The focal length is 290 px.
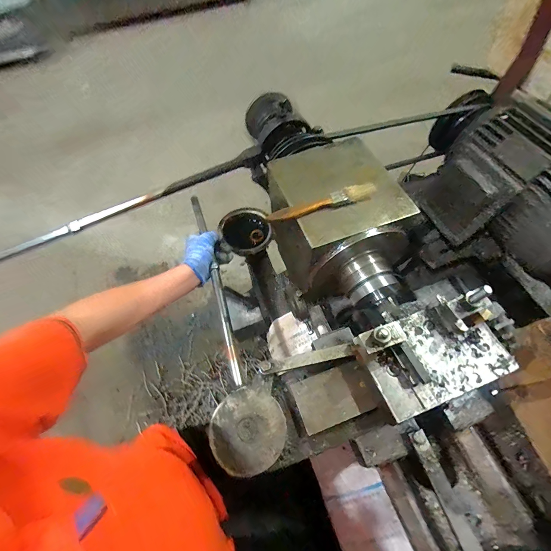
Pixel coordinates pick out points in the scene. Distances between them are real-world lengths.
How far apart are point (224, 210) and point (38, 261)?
1.272 ft

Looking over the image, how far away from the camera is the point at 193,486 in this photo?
0.413m

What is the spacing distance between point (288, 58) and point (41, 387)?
66.1 centimetres

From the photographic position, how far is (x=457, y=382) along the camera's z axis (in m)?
0.360

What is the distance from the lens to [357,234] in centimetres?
36.2

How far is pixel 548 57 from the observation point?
0.571 meters

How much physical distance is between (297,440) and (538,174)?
0.533 m

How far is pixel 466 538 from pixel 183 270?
1.655ft

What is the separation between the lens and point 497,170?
1.433ft

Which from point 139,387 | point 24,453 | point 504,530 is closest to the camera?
point 24,453

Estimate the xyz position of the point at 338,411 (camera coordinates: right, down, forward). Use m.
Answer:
(0.086, 0.185, 0.388)

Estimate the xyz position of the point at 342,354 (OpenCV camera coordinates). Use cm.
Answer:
(9.5, 11.2, 40.2)

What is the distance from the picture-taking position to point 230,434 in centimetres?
37.2

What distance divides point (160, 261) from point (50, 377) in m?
0.468

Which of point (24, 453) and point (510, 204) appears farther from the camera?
point (510, 204)

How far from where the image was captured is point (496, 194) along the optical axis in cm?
44.1

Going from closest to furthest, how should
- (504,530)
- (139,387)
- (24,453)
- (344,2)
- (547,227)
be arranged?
(24,453), (504,530), (547,227), (344,2), (139,387)

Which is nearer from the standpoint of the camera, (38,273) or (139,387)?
(38,273)

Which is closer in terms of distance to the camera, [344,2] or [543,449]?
[543,449]

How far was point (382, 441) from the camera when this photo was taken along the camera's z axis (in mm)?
379

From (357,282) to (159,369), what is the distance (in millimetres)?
1188

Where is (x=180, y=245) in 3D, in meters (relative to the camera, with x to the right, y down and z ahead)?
(-0.231, -0.074, 0.696)

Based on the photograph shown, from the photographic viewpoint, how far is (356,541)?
42.4 centimetres
